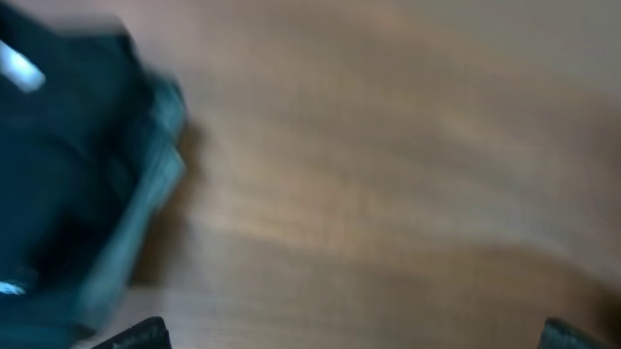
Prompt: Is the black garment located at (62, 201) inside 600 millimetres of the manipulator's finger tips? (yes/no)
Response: yes

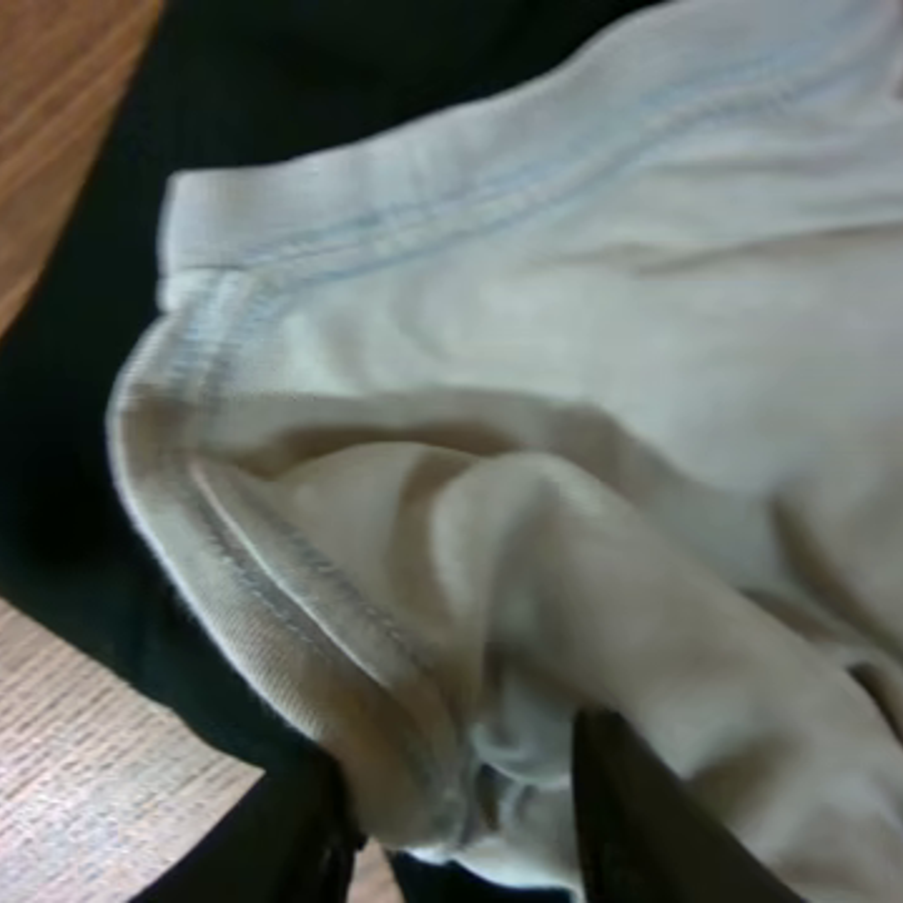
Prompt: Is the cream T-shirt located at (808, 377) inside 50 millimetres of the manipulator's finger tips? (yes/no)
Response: no

